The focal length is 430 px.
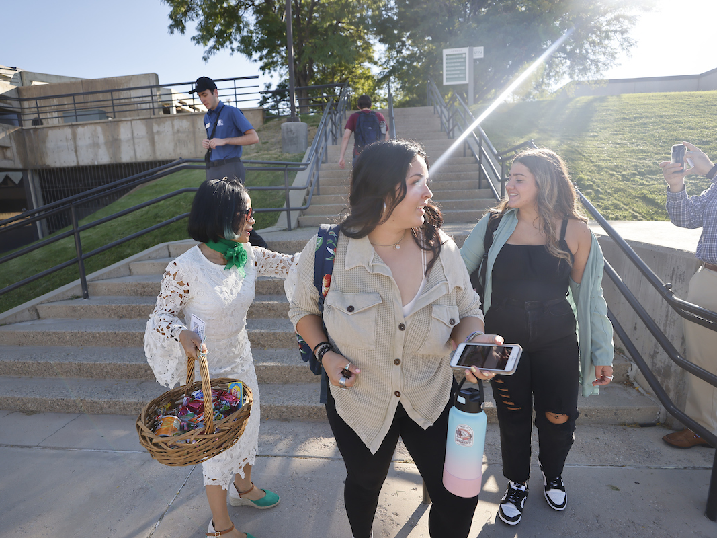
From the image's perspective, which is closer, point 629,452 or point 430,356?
point 430,356

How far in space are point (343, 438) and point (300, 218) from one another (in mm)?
5569

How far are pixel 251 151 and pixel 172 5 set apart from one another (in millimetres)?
10904

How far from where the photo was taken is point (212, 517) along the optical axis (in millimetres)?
2332

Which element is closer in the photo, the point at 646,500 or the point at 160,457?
the point at 160,457

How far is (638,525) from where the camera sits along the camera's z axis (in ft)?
7.39

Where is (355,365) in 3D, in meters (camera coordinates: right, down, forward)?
(-0.01, 0.36, 1.60)

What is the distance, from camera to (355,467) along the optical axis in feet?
5.58

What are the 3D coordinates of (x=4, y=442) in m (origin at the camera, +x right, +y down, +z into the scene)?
(-2.67, 1.31, 3.17)

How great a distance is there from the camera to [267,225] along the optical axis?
793cm

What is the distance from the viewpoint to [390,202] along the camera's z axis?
1.56 meters

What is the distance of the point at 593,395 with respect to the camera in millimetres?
3358

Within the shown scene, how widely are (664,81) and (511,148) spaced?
24.2 metres

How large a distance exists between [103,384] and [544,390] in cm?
359

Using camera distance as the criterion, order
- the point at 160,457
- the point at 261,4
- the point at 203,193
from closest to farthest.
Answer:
1. the point at 160,457
2. the point at 203,193
3. the point at 261,4

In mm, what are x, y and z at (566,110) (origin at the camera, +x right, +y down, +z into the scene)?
(5968, -4554, 12547)

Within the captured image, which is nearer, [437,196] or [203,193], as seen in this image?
[203,193]

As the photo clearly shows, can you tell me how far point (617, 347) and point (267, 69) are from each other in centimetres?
1989

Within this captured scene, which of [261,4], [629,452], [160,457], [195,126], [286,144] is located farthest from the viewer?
[261,4]

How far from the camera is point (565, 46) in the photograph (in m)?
19.8

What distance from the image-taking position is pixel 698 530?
2208mm

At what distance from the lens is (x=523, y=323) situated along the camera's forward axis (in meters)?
2.20

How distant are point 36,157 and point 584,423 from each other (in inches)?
741
